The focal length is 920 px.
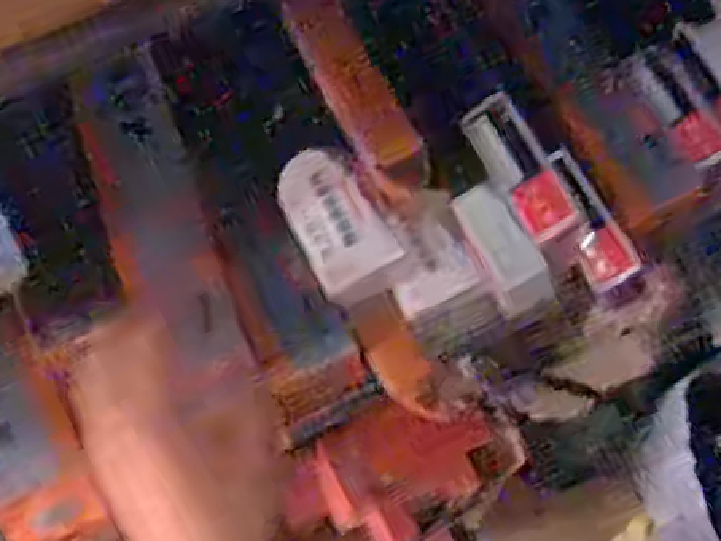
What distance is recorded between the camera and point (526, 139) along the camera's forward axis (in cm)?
45.6

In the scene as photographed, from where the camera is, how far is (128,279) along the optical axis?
1.452 feet

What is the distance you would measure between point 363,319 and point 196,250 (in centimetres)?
8.8

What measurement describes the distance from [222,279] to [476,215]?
0.13 m

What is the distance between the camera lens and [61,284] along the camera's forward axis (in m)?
0.44

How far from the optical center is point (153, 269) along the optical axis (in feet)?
1.46

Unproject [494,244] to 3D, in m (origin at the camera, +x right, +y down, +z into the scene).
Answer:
(0.066, -0.013, 0.451)

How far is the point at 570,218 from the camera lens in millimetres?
439

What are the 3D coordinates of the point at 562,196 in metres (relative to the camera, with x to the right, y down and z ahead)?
(0.098, -0.036, 0.444)

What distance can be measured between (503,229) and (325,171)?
93 mm

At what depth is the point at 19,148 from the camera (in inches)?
17.38

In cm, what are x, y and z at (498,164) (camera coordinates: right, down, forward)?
(6.9, -5.2, 45.8)

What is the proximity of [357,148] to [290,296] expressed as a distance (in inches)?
3.24

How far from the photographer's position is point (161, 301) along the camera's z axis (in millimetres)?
441

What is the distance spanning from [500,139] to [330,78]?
92mm

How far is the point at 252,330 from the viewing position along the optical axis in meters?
0.45

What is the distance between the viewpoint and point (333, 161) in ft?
1.52
